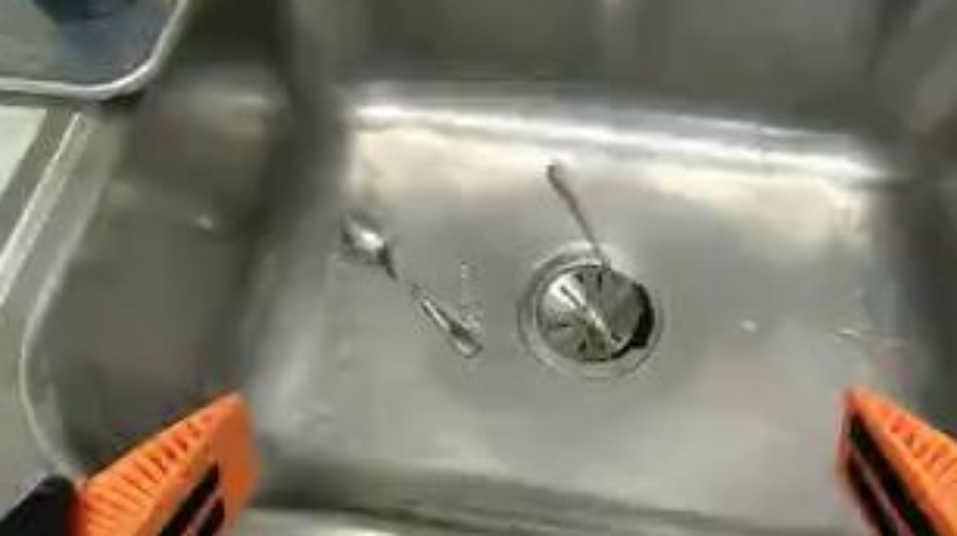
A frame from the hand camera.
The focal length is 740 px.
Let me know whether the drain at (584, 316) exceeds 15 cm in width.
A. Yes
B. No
B.
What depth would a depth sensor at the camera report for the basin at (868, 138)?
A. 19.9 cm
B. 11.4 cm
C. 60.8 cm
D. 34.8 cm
C.
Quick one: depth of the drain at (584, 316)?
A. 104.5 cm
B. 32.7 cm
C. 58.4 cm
C.
